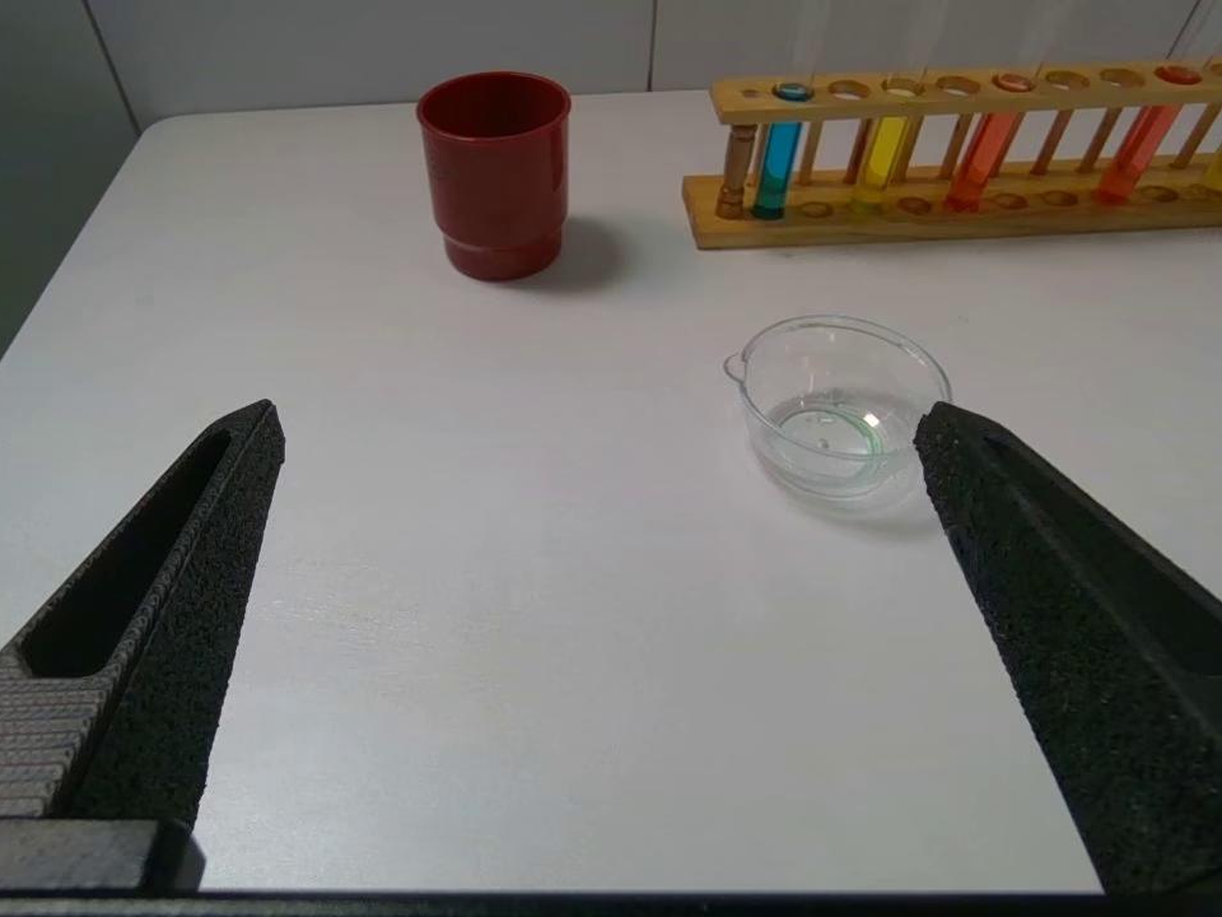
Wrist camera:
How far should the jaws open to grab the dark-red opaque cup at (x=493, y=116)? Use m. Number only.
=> 0.073
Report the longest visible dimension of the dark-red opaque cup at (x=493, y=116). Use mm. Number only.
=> 115
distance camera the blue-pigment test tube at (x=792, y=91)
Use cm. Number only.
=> 43.0
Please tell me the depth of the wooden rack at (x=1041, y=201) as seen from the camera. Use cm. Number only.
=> 49.0
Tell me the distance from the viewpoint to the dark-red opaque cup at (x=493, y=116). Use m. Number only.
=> 0.471
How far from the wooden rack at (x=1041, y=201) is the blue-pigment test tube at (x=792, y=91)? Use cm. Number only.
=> 18.4
